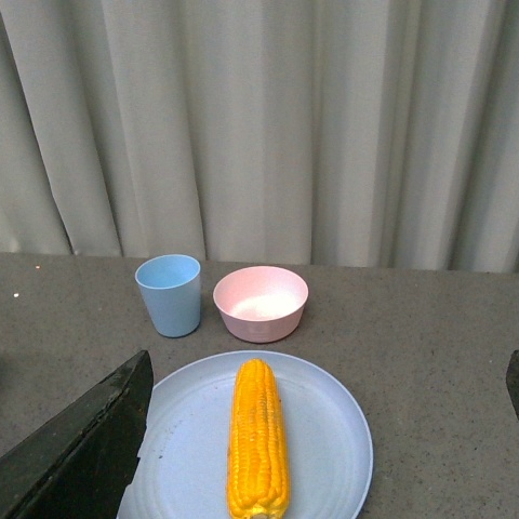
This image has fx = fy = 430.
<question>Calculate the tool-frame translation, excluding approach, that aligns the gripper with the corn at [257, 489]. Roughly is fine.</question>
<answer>29 mm left; 231 mm down</answer>
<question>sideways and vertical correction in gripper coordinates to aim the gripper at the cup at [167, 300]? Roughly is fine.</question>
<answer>149 mm left; 220 mm down</answer>
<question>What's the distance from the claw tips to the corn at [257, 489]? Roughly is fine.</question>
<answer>259 mm</answer>
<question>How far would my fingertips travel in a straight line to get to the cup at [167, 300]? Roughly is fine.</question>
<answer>432 mm</answer>
